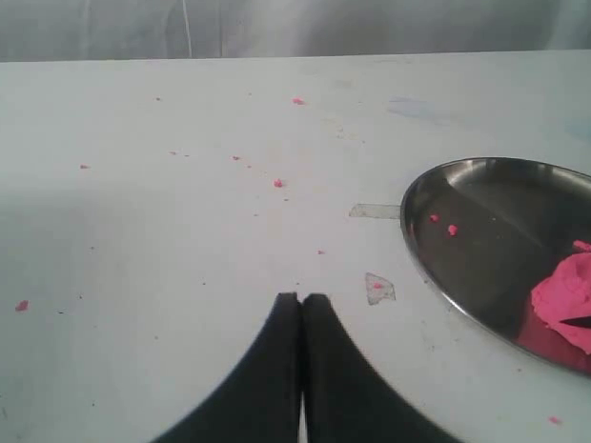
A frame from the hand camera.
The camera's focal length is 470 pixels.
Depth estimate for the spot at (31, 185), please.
415 mm.
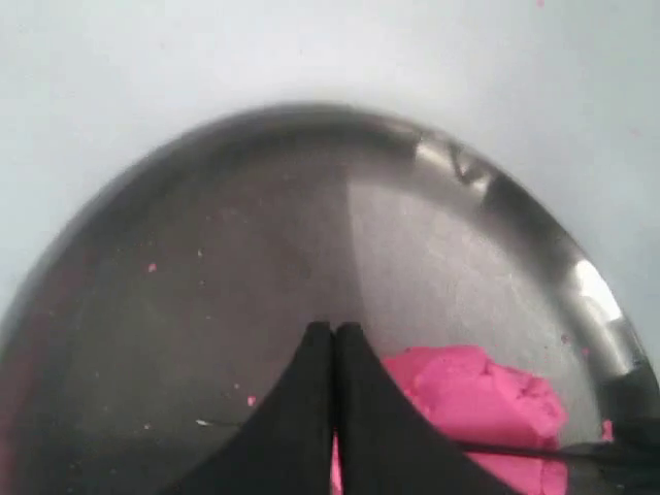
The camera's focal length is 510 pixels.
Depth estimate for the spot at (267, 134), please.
188 mm.
